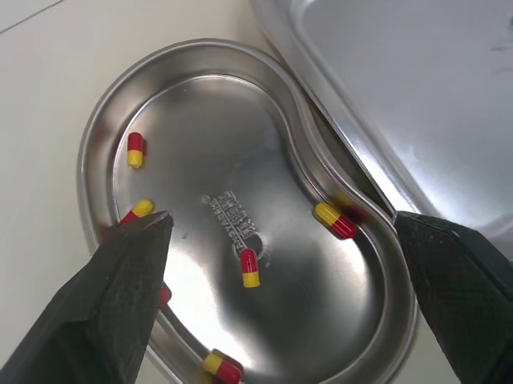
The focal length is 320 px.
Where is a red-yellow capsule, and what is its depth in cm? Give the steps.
Position in the image: (250, 268)
Edges: (246, 248), (252, 287)
Size in the image = √((252 − 246)² + (287 − 248)²) = 39 px
Real size ≈ 1.9 cm
Distance = focal length × real size / size in the image = 320 × 1.9 / 39 = 15.6 cm
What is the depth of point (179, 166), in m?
0.177
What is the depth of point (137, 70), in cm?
17.0
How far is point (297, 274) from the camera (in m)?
0.157
